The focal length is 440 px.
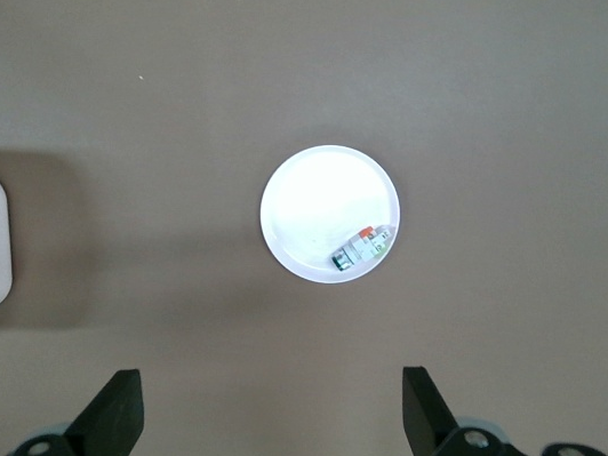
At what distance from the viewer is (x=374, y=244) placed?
58.2 centimetres

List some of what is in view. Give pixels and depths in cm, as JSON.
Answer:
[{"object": "pink plate", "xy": [311, 214], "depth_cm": 60.4}]

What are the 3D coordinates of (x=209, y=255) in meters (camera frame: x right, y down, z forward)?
(-0.131, 0.038, 0.619)

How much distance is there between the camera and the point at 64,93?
58.9cm

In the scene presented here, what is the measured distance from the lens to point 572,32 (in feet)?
1.844

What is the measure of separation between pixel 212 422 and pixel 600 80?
71.6cm

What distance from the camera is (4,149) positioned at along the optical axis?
0.602m

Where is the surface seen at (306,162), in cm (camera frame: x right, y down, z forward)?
(0.4, -8.7, 59.0)

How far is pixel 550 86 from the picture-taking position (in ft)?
1.880

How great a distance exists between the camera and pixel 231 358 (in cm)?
64.1

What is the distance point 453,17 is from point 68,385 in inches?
29.41

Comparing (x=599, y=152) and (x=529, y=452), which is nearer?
(x=599, y=152)

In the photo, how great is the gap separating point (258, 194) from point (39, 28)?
36.7cm

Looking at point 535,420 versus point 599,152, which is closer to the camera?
point 599,152

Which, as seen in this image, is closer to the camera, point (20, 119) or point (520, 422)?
point (20, 119)

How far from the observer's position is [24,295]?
24.94 inches

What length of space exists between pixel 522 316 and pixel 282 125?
1.399ft

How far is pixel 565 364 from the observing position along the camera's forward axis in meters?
0.632
